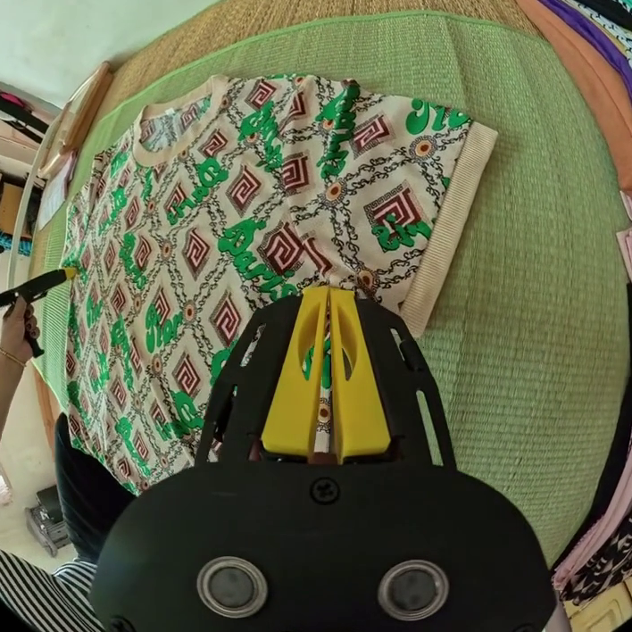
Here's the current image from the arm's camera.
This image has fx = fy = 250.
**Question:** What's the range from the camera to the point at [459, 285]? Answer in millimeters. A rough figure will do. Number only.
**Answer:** 183

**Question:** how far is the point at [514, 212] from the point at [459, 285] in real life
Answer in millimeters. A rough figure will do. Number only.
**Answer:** 88

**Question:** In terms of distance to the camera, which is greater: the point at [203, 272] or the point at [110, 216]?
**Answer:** point at [110, 216]

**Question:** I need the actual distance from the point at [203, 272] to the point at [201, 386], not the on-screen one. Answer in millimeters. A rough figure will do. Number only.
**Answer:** 131

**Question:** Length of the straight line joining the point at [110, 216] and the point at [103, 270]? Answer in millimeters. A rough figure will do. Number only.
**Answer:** 100

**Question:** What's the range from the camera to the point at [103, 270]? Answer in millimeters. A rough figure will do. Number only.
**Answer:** 361

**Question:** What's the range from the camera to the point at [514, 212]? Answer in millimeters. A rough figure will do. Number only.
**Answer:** 164

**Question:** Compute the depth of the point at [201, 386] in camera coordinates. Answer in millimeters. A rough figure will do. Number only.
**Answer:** 272

